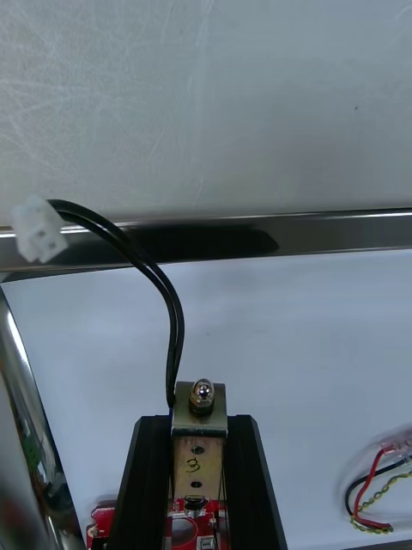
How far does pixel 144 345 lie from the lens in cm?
13.3

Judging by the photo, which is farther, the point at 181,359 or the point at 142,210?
the point at 181,359

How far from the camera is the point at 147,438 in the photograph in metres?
0.09

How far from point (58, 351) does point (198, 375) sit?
57 millimetres

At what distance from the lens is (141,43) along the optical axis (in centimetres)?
9.6

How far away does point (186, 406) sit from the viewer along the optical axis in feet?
0.31

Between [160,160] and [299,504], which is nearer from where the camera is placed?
[160,160]

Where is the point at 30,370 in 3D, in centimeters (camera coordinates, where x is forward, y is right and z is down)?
(13.1, -6.5, 4.1)

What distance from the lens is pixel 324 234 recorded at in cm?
12.3

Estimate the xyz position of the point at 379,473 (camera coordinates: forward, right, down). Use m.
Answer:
(0.182, 0.099, 0.113)

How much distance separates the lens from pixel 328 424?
0.16m

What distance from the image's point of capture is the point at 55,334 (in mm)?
126

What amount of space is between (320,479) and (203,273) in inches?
5.50

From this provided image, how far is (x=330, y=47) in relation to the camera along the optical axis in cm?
10.2

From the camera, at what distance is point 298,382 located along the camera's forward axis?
150 mm

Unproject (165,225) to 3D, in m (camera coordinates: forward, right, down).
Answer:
(0.115, -0.011, -0.014)

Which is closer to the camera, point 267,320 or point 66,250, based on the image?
point 66,250

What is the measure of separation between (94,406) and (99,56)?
129 millimetres

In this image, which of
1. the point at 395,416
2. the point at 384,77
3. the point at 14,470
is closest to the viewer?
the point at 384,77

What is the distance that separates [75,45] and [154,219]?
0.06 m

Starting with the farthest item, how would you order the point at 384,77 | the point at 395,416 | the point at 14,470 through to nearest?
the point at 395,416
the point at 14,470
the point at 384,77

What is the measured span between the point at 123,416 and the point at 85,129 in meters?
0.12

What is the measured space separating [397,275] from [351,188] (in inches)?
1.69
